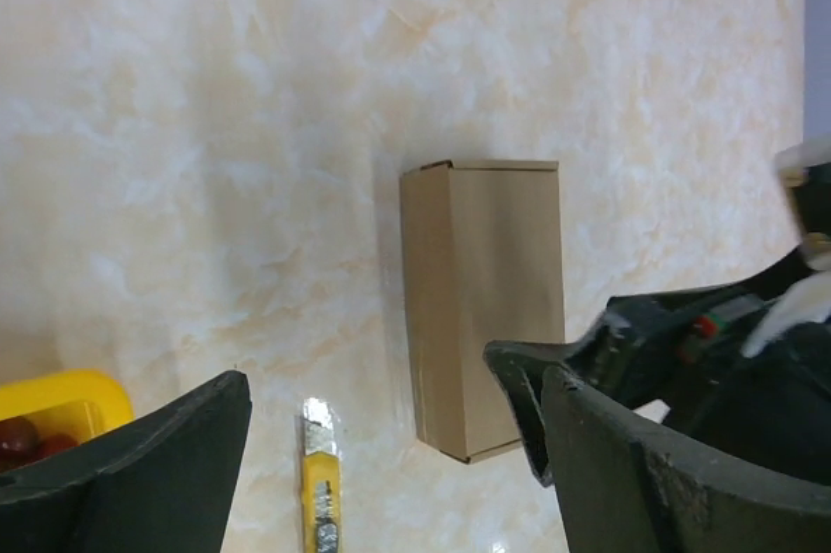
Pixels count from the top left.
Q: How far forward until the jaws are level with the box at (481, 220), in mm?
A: 171
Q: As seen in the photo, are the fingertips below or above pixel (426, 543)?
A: above
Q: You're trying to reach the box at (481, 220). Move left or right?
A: right
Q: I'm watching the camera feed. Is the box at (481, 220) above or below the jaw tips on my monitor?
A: above
